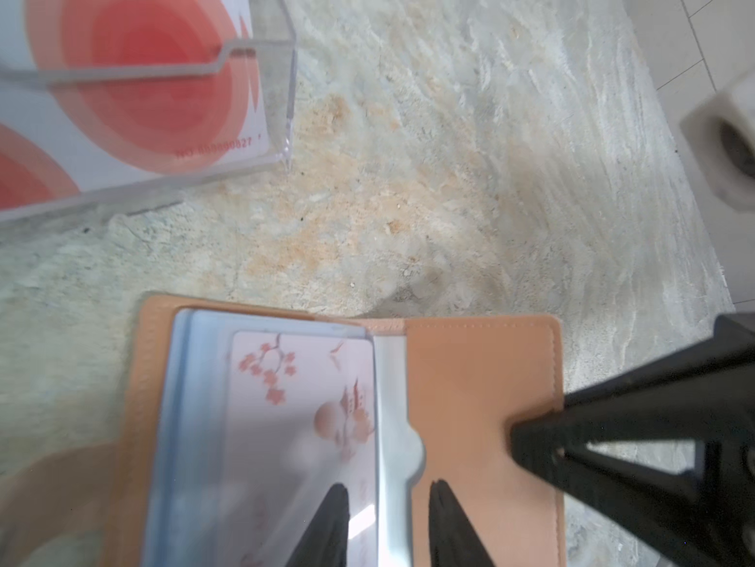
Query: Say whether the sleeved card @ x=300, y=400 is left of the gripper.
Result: Yep.
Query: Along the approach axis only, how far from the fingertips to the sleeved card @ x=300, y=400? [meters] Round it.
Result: 0.03 m.
